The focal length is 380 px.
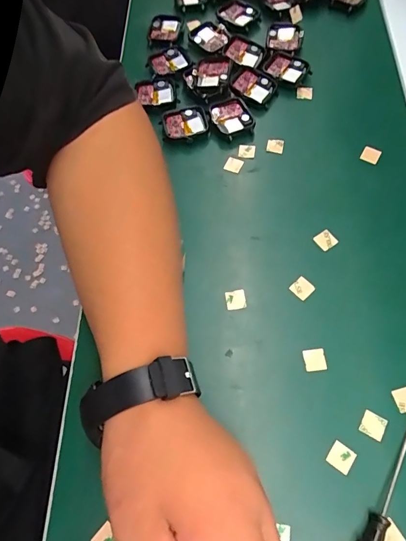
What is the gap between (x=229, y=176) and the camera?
35.2cm

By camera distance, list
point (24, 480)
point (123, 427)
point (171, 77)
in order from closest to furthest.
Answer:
point (123, 427) → point (24, 480) → point (171, 77)

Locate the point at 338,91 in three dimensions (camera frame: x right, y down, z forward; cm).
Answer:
(14.1, -18.6, 39.1)

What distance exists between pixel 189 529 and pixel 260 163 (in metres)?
0.30

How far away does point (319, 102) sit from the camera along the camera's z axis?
0.38 m

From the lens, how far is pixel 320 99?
0.38 metres

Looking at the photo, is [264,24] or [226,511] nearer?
[226,511]

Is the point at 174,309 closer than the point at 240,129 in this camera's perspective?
Yes

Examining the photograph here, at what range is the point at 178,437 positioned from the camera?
0.656ft

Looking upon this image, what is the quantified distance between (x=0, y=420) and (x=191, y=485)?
255 millimetres

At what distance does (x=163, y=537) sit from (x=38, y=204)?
1.20 meters

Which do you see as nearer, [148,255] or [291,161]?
[148,255]

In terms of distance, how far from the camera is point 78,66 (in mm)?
257

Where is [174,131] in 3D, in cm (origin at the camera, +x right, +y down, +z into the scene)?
(-2.8, -13.5, 36.7)

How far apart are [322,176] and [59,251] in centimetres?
96.6

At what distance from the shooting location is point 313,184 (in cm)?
36.6

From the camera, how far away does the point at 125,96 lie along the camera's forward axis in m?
0.28

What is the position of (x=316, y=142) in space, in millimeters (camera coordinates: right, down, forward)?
(113, -127, 375)

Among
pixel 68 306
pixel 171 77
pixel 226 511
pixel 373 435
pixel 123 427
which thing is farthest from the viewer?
pixel 68 306

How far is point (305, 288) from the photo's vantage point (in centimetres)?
30.5

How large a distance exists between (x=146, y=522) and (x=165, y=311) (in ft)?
0.40

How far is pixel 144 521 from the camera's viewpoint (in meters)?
0.18

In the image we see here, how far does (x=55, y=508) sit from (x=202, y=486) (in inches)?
5.14
